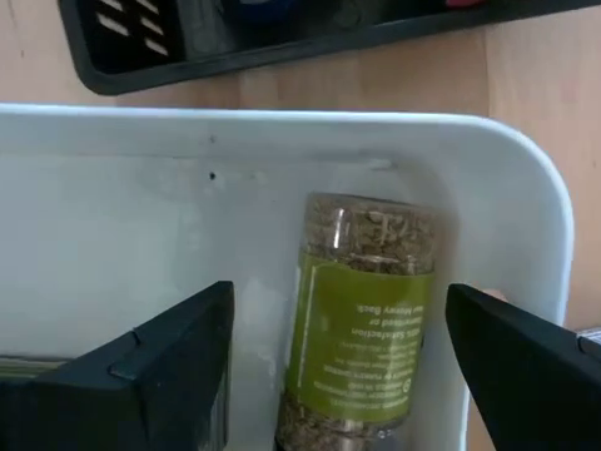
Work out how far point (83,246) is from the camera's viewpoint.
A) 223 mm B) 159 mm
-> B
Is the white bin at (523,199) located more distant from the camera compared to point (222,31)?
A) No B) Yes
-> A
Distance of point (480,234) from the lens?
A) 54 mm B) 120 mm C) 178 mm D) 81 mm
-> B
